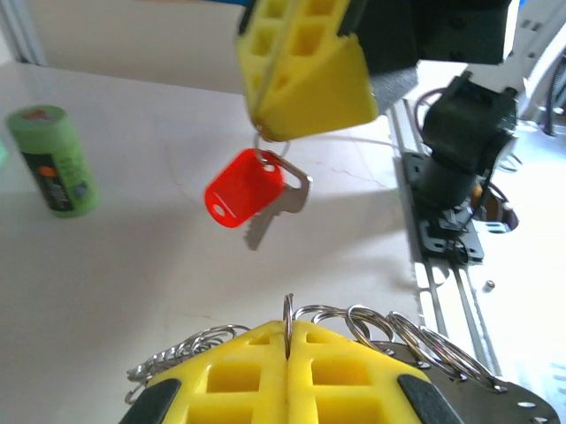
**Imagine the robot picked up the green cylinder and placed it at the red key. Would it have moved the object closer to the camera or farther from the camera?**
closer

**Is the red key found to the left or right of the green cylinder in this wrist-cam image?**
right

